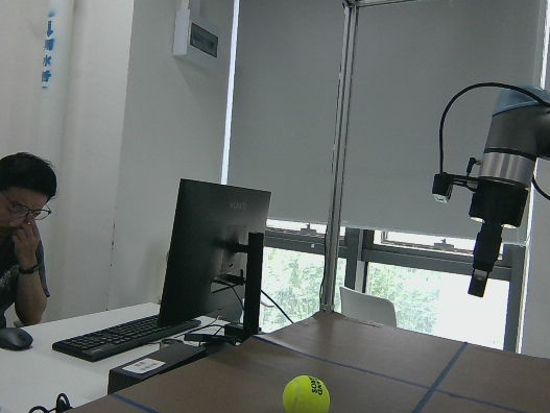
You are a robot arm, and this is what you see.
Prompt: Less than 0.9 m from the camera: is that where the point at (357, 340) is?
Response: nope

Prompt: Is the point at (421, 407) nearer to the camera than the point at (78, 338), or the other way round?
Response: Closer: the point at (421, 407)

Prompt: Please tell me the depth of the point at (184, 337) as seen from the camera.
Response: It's 1.27 m away.

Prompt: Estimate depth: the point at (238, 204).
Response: I'd say 1.25 m.

